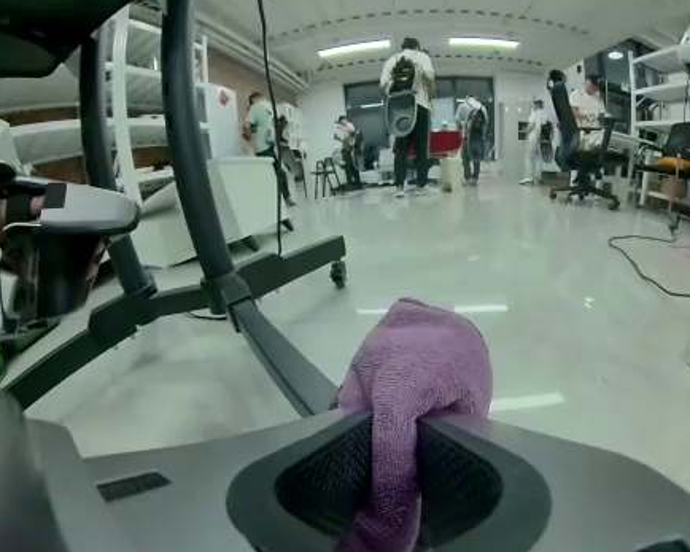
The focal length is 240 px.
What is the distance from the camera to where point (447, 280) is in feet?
1.746

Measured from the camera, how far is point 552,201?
1.540m

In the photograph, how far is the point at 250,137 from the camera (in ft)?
9.377

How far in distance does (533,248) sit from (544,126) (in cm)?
501.7

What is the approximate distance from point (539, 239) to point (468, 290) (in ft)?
1.789

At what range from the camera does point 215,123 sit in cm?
223.0

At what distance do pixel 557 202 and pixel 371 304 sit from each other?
205.0 centimetres

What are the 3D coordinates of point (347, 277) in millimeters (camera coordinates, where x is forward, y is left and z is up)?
(647, -6, -4)

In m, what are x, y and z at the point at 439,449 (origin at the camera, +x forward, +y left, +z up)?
(0.071, -0.032, -0.064)

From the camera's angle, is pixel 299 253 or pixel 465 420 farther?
pixel 299 253

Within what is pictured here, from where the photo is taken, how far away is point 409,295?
500mm

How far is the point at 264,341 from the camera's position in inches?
9.59

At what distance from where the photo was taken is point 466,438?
0.213 ft

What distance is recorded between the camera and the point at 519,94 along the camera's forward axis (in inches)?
144.45

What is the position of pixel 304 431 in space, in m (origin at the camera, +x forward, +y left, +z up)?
(0.079, 0.017, -0.056)

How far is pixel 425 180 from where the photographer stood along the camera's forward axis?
2670mm

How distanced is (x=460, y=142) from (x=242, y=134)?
2736mm

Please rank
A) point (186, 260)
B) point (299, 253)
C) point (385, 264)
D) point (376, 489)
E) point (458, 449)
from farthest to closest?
point (186, 260) > point (385, 264) > point (299, 253) > point (376, 489) > point (458, 449)

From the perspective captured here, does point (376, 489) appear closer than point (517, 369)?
Yes

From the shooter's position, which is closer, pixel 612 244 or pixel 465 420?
pixel 465 420

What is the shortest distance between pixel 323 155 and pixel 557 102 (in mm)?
4501

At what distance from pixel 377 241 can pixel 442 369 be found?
0.889 m

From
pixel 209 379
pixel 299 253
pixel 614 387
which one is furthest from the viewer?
pixel 299 253
